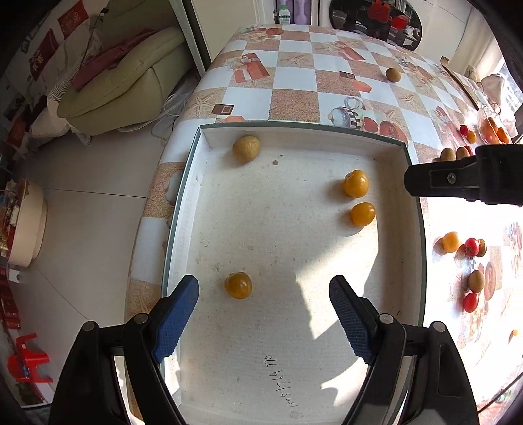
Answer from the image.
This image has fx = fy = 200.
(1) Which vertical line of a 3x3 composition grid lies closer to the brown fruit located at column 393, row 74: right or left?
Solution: Right.
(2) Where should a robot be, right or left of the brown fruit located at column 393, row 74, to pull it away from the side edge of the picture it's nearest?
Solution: Left.
